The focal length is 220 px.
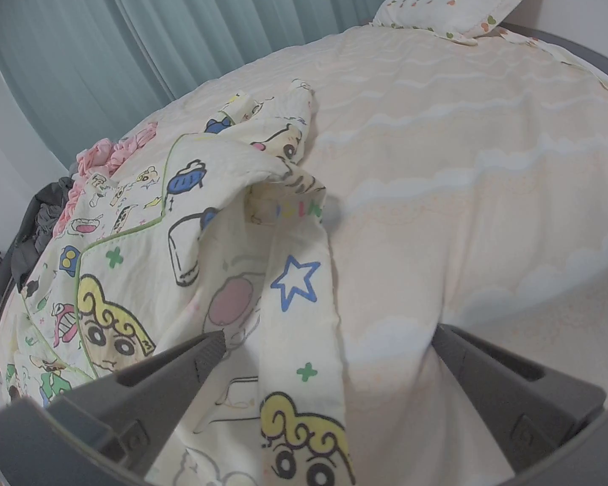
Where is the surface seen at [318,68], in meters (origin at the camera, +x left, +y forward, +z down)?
(-0.020, 0.315, -0.305)

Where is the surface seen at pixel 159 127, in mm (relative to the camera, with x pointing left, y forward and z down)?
(420, 513, -317)

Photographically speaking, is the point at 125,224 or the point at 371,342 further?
the point at 125,224

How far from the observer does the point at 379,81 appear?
21.2 centimetres

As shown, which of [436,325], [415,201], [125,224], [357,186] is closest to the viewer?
[436,325]

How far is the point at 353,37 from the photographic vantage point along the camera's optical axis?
1.666 feet

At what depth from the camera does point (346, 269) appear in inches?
3.90

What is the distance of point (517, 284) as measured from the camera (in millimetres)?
63

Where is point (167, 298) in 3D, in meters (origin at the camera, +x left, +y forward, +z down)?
(0.053, 0.077, 0.022)

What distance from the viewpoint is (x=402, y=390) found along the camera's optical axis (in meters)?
0.063

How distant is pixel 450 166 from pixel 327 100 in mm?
167

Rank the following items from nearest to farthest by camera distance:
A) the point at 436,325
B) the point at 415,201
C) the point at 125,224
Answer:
1. the point at 436,325
2. the point at 415,201
3. the point at 125,224

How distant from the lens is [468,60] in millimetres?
198

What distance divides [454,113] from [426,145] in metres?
0.055

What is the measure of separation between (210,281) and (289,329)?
3.8 cm

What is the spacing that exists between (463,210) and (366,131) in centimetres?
10.2

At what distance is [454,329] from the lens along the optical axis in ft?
0.222

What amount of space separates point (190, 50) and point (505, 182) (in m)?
1.662

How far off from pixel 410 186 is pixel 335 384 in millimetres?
105

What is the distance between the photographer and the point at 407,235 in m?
0.097

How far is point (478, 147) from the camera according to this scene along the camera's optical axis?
0.356 feet

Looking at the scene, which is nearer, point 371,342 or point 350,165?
point 371,342

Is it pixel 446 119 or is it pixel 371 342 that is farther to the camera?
pixel 446 119
